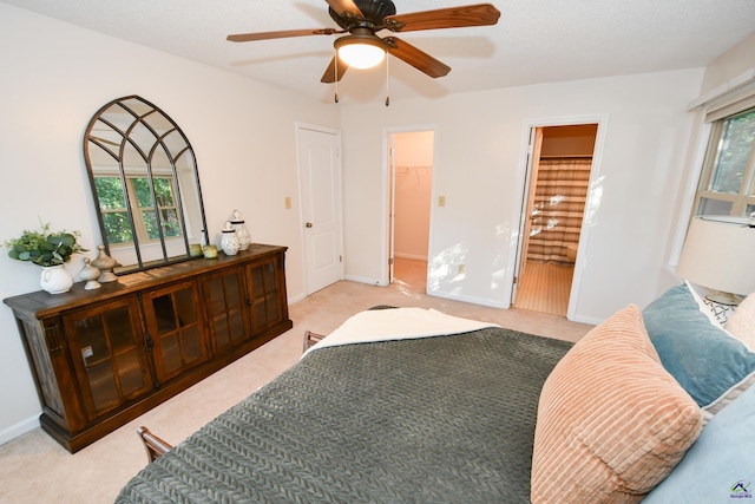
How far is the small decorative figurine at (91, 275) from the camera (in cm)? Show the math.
Edges: (84, 258), (96, 289)
Actual size ≈ 19.7 cm
Size in pixels = sqrt((96 - 84)^2 + (289 - 258)^2) = 33 px
Focal length ≈ 320 px
Depth = focal length * actual size / size in pixels = 320 * 19.7 / 33 = 191.0 cm
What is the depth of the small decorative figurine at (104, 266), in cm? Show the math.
Edges: (98, 245), (113, 281)
Actual size ≈ 24.3 cm
Size in pixels = sqrt((113 - 98)^2 + (281 - 245)^2) = 39 px
Depth = focal length * actual size / size in pixels = 320 * 24.3 / 39 = 199.4 cm
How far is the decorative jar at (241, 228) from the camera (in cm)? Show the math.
Edges: (233, 210), (247, 249)
Actual size ≈ 36.7 cm
Size in pixels = sqrt((247 - 233)^2 + (249 - 210)^2) = 41 px
Depth = focal length * actual size / size in pixels = 320 * 36.7 / 41 = 286.4 cm
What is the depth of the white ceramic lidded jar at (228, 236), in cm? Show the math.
Edges: (226, 221), (232, 255)
Actual size ≈ 29.0 cm
Size in pixels = sqrt((232 - 226)^2 + (255 - 221)^2) = 35 px
Depth = focal length * actual size / size in pixels = 320 * 29.0 / 35 = 265.1 cm
